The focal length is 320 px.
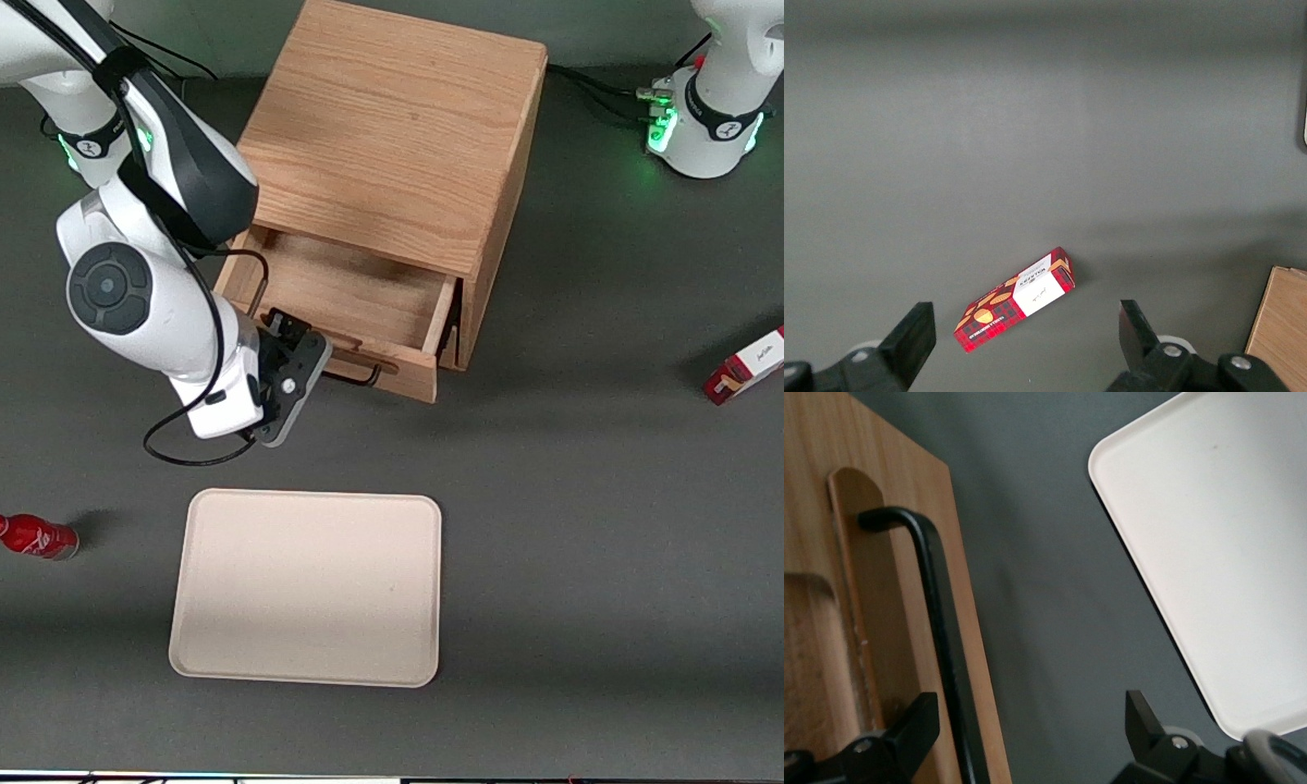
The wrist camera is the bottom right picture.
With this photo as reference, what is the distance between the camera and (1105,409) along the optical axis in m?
0.375

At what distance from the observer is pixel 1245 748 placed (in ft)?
0.297

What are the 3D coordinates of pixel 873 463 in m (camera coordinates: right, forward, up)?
(-0.101, 0.179, 0.072)

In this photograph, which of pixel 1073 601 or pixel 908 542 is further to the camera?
pixel 1073 601

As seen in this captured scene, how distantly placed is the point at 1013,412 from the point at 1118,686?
0.368 meters

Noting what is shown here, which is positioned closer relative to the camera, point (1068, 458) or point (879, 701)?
point (879, 701)

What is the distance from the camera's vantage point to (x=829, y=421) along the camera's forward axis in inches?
6.03

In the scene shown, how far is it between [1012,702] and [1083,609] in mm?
155

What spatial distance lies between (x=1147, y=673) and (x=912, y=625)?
295 millimetres

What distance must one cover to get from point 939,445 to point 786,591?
14.28 inches

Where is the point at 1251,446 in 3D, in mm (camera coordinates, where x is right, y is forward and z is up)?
(223, 344, 157)

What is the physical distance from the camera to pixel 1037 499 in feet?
1.301

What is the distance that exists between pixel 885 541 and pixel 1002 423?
30.5cm

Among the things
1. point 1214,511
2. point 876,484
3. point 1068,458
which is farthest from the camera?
point 1068,458

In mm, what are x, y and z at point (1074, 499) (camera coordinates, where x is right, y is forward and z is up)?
(31, 387, 109)

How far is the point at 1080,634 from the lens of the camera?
15.42 inches

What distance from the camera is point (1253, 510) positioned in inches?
13.61

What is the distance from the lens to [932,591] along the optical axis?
0.139 m

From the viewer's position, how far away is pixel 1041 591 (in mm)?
400

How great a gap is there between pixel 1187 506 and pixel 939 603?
31.9cm

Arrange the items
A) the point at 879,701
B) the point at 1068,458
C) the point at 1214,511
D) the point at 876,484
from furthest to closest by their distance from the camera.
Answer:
the point at 1068,458 → the point at 1214,511 → the point at 876,484 → the point at 879,701

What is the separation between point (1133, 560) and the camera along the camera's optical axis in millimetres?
373

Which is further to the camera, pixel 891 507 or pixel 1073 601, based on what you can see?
pixel 1073 601
